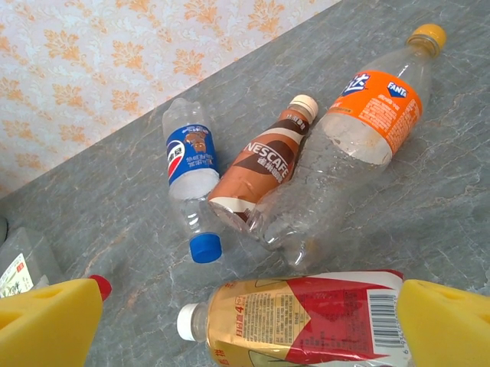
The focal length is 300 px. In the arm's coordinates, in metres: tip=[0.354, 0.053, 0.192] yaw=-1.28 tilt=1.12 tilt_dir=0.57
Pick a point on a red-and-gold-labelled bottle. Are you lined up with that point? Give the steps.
Red-and-gold-labelled bottle: pixel (306, 313)
Going straight down, the gripper lands at: (342, 334)
Error right in the image ≈ -0.021 m
Error up in the image ≈ 0.014 m
Image right, in the arm's axes = (cos(yaw), sin(yaw)) = (cos(-1.28), sin(-1.28)) = (0.287, -0.958)
Image up, in the arm's axes = (-sin(yaw), cos(yaw)) = (0.958, 0.287)
Move = error right × image right + error up × image up = -0.021 × (0.287, -0.958) + 0.014 × (0.958, 0.287) = (0.007, 0.024) m
Target = tip + move = (0.354, 0.053) + (0.007, 0.024) = (0.361, 0.077) m
Distance to move = √(0.007² + 0.024²) = 0.025 m
Lined up (within 0.02 m)? 0.025 ≥ 0.02, so no
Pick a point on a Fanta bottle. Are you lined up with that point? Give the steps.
Fanta bottle: pixel (360, 123)
Going straight down, the gripper lands at: (342, 334)
Error right in the image ≈ 0.040 m
Error up in the image ≈ 0.148 m
Image right, in the arm's axes = (cos(yaw), sin(yaw)) = (cos(-1.28), sin(-1.28)) = (0.287, -0.958)
Image up, in the arm's axes = (-sin(yaw), cos(yaw)) = (0.958, 0.287)
Move = error right × image right + error up × image up = 0.040 × (0.287, -0.958) + 0.148 × (0.958, 0.287) = (0.153, 0.004) m
Target = tip + move = (0.354, 0.053) + (0.153, 0.004) = (0.507, 0.057) m
Distance to move = √(0.153² + 0.004²) = 0.153 m
Lined up (within 0.02 m)? 0.153 ≥ 0.02, so no
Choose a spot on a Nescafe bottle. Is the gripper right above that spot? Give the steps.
Nescafe bottle: pixel (256, 169)
Going straight down, the gripper lands at: (342, 334)
Error right in the image ≈ -0.058 m
Error up in the image ≈ 0.142 m
Image right, in the arm's axes = (cos(yaw), sin(yaw)) = (cos(-1.28), sin(-1.28)) = (0.287, -0.958)
Image up, in the arm's axes = (-sin(yaw), cos(yaw)) = (0.958, 0.287)
Move = error right × image right + error up × image up = -0.058 × (0.287, -0.958) + 0.142 × (0.958, 0.287) = (0.119, 0.096) m
Target = tip + move = (0.354, 0.053) + (0.119, 0.096) = (0.473, 0.149) m
Distance to move = √(0.119² + 0.096²) = 0.153 m
Lined up (within 0.02 m)? 0.153 ≥ 0.02, so no
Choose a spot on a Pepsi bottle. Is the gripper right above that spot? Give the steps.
Pepsi bottle: pixel (190, 164)
Going straight down, the gripper lands at: (342, 334)
Error right in the image ≈ -0.142 m
Error up in the image ≈ 0.181 m
Image right, in the arm's axes = (cos(yaw), sin(yaw)) = (cos(-1.28), sin(-1.28)) = (0.287, -0.958)
Image up, in the arm's axes = (-sin(yaw), cos(yaw)) = (0.958, 0.287)
Move = error right × image right + error up × image up = -0.142 × (0.287, -0.958) + 0.181 × (0.958, 0.287) = (0.133, 0.188) m
Target = tip + move = (0.354, 0.053) + (0.133, 0.188) = (0.487, 0.241) m
Distance to move = √(0.133² + 0.188²) = 0.230 m
Lined up (within 0.02 m)? 0.230 ≥ 0.02, so no
